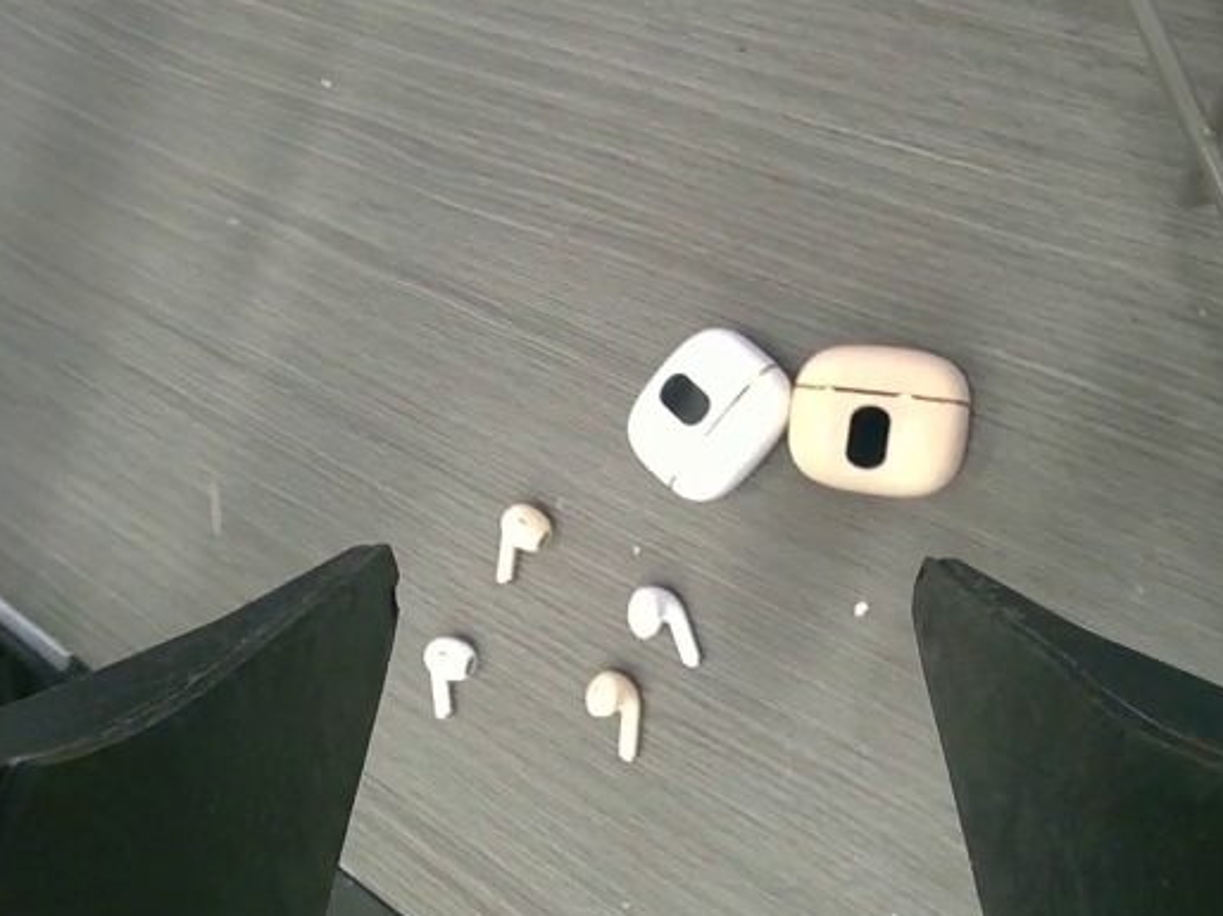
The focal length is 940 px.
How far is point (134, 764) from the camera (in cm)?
7.8
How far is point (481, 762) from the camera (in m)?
0.35
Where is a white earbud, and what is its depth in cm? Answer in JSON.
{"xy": [655, 607], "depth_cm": 31.3}
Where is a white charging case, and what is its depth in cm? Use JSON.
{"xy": [707, 417], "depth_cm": 29.5}
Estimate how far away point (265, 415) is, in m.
0.39
